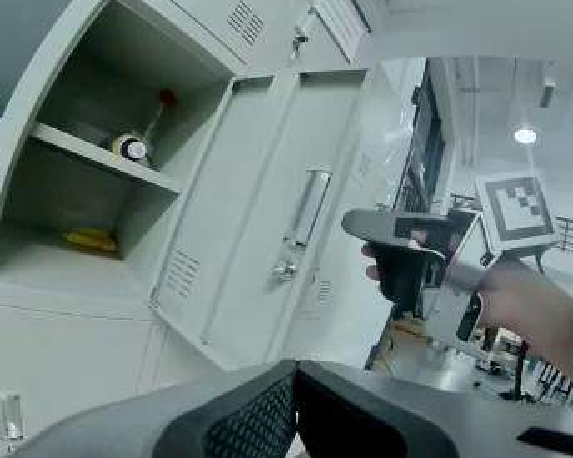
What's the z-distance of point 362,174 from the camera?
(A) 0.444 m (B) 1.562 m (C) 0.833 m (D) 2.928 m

C

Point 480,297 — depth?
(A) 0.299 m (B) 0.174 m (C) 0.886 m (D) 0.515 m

B

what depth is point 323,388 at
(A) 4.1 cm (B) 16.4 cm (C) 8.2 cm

C

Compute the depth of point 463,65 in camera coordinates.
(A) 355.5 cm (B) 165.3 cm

A

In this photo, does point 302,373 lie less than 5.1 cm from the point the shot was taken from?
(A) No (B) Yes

A

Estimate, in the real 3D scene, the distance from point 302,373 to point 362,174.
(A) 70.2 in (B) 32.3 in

B

